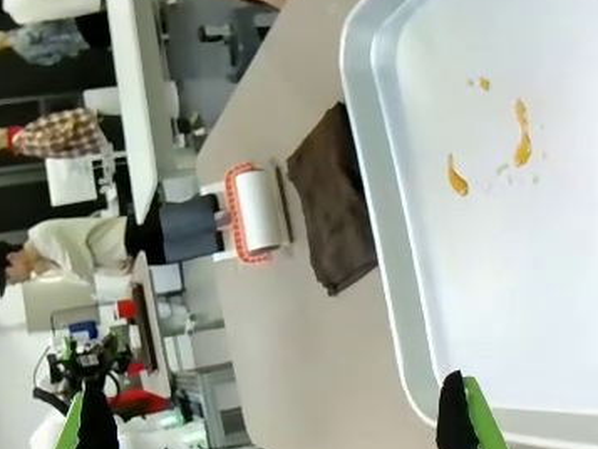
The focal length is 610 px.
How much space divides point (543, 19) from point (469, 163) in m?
0.125

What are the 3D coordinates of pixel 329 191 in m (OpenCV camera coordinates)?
(0.033, -0.035, 0.655)

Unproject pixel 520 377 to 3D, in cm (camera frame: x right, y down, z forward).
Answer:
(15.6, 10.7, 40.3)

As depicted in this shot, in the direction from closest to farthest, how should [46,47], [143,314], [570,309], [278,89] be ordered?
[570,309] → [278,89] → [143,314] → [46,47]

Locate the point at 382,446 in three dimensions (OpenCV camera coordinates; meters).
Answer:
(0.092, 0.237, 0.624)

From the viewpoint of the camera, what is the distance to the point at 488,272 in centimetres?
42.8

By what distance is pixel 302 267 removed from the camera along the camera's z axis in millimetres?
783

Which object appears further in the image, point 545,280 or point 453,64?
point 453,64

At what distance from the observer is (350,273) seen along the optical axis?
0.637 metres

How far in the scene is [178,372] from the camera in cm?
268.5

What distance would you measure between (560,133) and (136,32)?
2.013 metres

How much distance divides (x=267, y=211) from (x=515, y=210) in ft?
1.460

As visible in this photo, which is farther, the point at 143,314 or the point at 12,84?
the point at 12,84

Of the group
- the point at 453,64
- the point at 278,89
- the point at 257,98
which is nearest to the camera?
the point at 453,64

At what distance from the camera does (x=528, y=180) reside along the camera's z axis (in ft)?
1.237

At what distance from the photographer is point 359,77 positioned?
53.9 centimetres

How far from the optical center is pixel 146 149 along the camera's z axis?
2.001 m

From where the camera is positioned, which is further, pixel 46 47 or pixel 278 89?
pixel 46 47

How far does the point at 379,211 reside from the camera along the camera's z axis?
524 mm

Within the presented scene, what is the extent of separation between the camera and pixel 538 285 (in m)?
0.378

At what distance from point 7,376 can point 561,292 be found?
6.063 m

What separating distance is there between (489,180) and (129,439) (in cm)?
224.2

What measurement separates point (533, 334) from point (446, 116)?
173mm
